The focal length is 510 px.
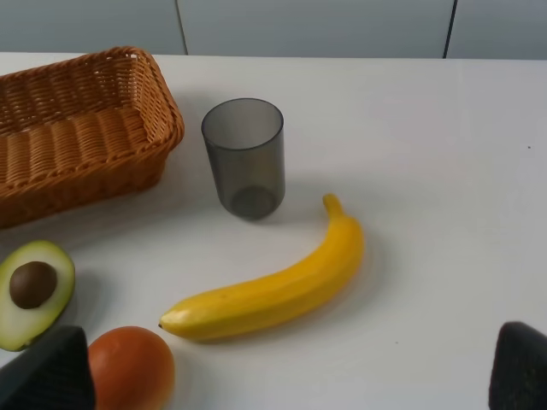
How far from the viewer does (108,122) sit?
1.908ft

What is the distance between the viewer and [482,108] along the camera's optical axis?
578 millimetres

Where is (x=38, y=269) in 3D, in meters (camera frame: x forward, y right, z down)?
(0.411, -0.185, 0.048)

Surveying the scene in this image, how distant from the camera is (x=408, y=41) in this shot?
2.583 feet

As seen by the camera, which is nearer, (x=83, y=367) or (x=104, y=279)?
(x=83, y=367)

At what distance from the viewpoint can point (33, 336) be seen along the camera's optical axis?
39.5cm

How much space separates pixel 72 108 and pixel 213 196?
20.8 centimetres

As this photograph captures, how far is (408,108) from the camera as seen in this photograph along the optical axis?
0.586 metres

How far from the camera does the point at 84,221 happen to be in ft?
1.643

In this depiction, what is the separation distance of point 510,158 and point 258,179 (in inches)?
10.48

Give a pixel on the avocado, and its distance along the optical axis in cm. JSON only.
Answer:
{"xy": [32, 290], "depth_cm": 40.2}

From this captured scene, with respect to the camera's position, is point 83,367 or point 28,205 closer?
point 83,367

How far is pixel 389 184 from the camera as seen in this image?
20.05 inches

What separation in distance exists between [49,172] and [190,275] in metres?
0.149

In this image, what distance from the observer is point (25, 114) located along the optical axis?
56.9 centimetres

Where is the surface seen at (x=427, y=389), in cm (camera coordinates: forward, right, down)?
(37.3, 11.2, 12.9)

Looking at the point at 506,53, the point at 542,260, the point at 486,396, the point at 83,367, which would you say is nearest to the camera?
the point at 83,367

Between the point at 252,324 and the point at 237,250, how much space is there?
0.090 meters
